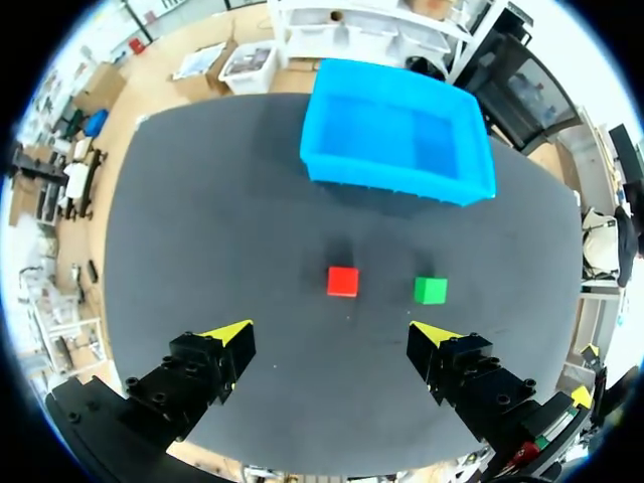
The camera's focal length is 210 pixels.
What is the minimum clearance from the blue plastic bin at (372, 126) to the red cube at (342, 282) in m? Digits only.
0.09
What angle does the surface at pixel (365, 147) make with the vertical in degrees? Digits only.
90
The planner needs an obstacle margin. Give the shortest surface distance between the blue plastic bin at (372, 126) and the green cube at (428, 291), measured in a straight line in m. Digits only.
0.10
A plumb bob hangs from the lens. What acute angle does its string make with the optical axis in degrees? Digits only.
5
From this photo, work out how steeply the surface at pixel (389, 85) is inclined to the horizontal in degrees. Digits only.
87
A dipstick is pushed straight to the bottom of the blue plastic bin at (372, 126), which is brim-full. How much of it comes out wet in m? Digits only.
0.07
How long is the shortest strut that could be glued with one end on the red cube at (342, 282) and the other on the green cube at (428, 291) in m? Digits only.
0.08
